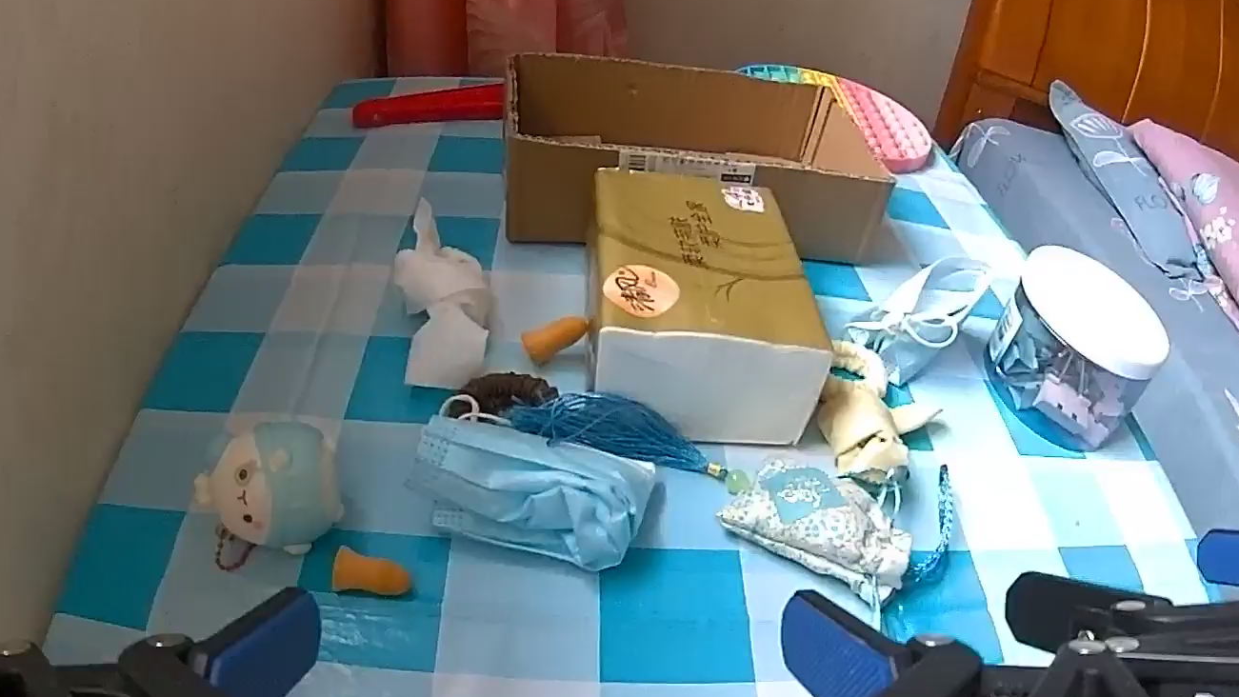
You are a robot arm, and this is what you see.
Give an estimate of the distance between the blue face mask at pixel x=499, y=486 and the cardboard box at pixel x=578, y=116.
approximately 32.2cm
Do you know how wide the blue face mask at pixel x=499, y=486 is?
approximately 4.1cm
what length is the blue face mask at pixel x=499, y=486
approximately 8.2cm
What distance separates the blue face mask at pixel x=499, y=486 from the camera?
approximately 24.7cm
